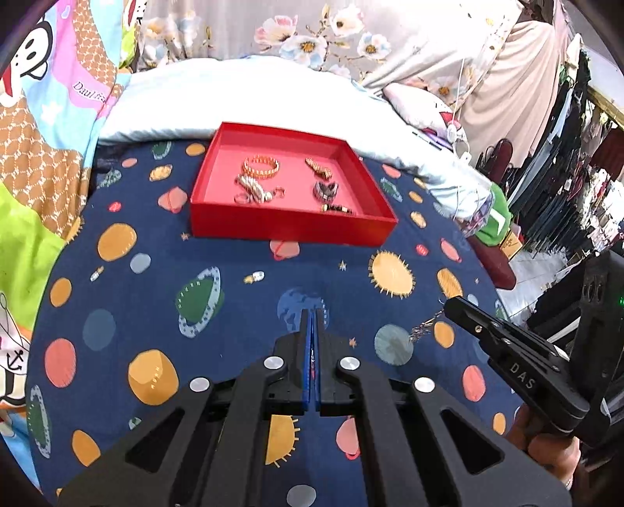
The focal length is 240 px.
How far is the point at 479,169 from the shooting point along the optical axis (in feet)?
3.385

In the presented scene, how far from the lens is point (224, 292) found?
21.8 cm

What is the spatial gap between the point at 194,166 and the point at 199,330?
0.269 metres

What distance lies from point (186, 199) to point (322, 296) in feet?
0.702

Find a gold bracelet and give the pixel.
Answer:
(260, 167)

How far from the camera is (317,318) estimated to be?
0.111 metres

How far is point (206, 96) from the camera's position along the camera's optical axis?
1.522 feet

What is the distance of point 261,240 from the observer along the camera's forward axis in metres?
0.272

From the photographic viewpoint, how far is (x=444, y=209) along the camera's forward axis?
19.08 inches

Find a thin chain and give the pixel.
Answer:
[423, 327]

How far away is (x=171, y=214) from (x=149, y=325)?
0.473 ft

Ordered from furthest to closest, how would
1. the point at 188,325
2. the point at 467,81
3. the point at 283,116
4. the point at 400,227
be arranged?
the point at 467,81
the point at 283,116
the point at 400,227
the point at 188,325

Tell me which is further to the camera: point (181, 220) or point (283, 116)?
point (283, 116)

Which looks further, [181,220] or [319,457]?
[181,220]

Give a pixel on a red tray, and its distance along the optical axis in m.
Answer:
(288, 228), 0.263 m

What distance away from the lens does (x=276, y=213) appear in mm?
243

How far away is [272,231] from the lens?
0.262 metres

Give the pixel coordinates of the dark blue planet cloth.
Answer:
[218, 296]

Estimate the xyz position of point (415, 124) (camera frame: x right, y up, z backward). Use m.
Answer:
(0.453, 0.567, -0.876)

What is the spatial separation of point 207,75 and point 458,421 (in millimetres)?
998

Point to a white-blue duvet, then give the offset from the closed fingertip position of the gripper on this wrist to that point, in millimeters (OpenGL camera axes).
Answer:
(250, 93), offset (-173, 484, -418)

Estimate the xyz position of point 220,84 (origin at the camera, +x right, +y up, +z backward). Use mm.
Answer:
(-279, 516, -562)
